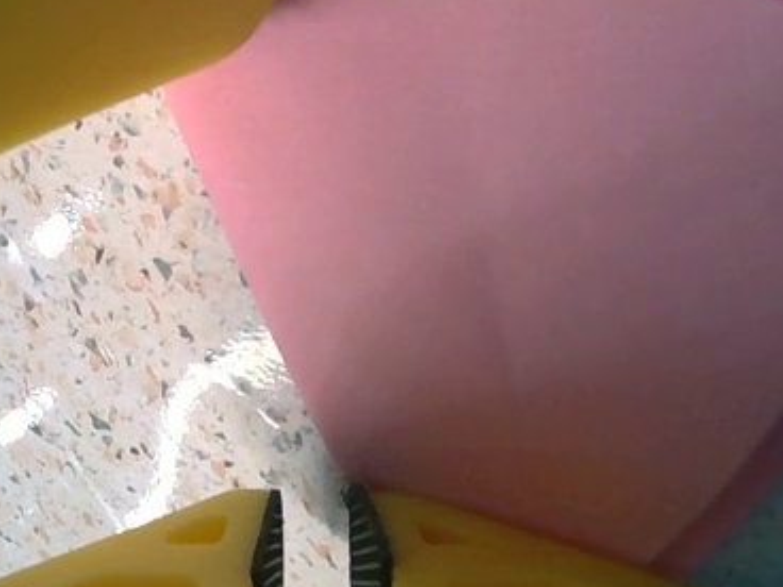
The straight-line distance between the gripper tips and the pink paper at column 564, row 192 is 49 mm.
